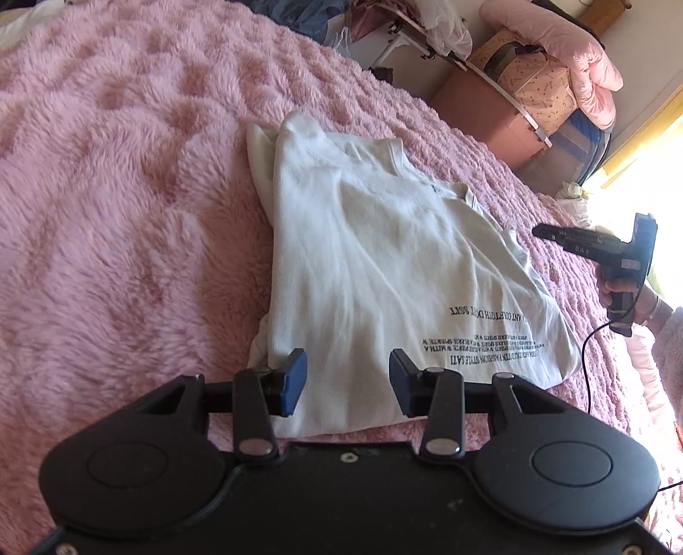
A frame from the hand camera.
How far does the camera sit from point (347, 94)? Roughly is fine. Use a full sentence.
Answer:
The z-distance from the camera to point (347, 94) is 448 millimetres.
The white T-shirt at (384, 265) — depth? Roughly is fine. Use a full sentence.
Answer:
The camera is separated from the white T-shirt at (384, 265) by 243 millimetres.
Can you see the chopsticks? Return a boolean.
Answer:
False
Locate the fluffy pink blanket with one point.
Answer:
(128, 214)
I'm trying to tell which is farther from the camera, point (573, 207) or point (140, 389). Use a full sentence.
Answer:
Between point (573, 207) and point (140, 389), the more distant from the lens is point (573, 207).
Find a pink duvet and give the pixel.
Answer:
(564, 56)
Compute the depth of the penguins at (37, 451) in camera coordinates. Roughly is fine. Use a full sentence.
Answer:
I can't tell, because I don't see any penguins.
